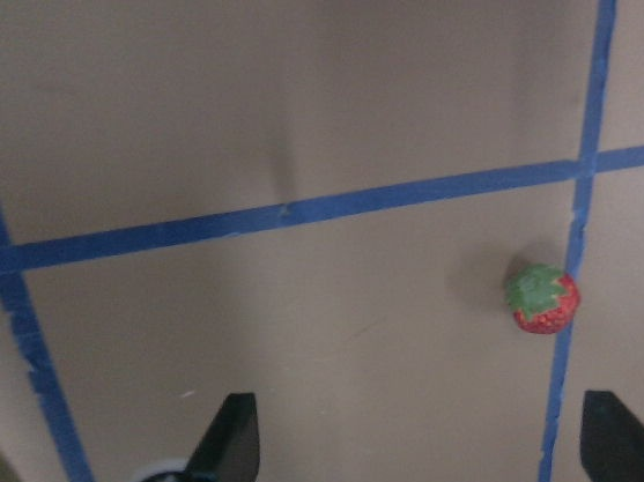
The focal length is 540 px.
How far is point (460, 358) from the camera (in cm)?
27.0
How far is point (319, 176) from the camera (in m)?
0.209
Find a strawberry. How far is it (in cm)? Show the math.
Position in the image: (543, 297)
Edge pixels: (528, 267), (559, 330)
Size in pixels = sqrt((559 - 528)**2 + (330 - 267)**2) = 70 px
Actual size ~ 3.1 cm
Depth = focal length * actual size / size in pixels = 540 * 3.1 / 70 = 23.9 cm
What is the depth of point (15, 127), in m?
0.173
